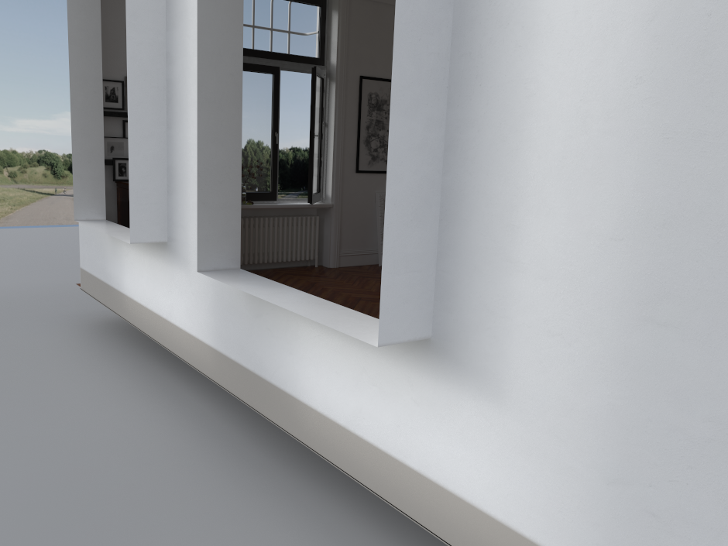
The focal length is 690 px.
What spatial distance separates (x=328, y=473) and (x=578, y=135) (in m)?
2.92

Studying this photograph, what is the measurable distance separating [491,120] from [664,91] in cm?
70

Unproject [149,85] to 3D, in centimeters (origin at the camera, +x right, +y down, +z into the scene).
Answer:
(-162, -141, 518)

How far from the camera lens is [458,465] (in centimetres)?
294

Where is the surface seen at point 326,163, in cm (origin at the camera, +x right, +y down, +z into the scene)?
(-52, -152, 960)

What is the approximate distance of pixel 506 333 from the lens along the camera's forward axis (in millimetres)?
2665

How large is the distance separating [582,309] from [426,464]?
1.14 metres

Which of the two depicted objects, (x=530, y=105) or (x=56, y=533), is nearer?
(x=530, y=105)

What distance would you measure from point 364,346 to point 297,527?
1175 mm

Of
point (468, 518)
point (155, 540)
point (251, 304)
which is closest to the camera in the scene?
point (468, 518)

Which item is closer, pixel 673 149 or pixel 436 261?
pixel 673 149

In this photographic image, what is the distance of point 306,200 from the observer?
9602mm

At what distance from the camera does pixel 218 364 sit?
4.85 m

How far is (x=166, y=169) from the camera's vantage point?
211 inches

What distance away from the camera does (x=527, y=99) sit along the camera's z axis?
2506 mm

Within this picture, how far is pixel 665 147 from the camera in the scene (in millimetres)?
2100

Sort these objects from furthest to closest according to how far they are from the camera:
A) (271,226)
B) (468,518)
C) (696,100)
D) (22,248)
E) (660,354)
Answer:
(22,248) → (271,226) → (468,518) → (660,354) → (696,100)

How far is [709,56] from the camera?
77.9 inches

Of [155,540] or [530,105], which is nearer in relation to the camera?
[530,105]

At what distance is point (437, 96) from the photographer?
2806 millimetres

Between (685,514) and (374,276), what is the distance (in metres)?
7.20

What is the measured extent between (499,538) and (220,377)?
2615mm

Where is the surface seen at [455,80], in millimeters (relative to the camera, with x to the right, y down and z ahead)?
(369, -782, 2795)
